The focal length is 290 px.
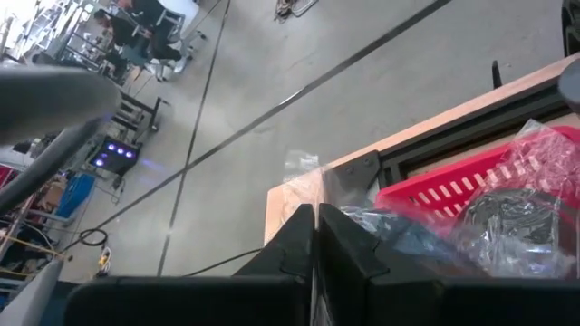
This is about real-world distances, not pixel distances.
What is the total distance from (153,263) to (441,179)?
2.77 meters

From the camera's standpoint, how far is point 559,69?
7.82 inches

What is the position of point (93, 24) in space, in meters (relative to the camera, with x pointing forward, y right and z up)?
(4.031, -2.752, 1.958)

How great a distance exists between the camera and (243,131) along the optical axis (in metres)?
2.44

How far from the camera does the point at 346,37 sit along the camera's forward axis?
2.02 meters

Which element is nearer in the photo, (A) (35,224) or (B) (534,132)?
(B) (534,132)

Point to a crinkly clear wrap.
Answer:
(399,225)

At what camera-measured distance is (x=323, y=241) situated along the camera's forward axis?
3.54 inches

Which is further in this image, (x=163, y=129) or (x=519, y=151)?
(x=163, y=129)

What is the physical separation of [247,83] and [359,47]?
1.27 meters

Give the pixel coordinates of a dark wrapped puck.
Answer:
[508,213]

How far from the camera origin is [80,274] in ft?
11.57

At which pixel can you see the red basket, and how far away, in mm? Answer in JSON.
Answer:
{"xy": [471, 185], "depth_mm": 181}

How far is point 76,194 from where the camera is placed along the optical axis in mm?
4524

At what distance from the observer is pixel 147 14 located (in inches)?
165.88

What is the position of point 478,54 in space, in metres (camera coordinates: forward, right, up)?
(1.268, 0.813, 0.485)

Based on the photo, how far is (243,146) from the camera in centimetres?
233.2

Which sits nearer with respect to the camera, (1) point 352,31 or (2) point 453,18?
(2) point 453,18

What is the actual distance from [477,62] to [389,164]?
1.31m

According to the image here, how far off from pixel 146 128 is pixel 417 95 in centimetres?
397.3
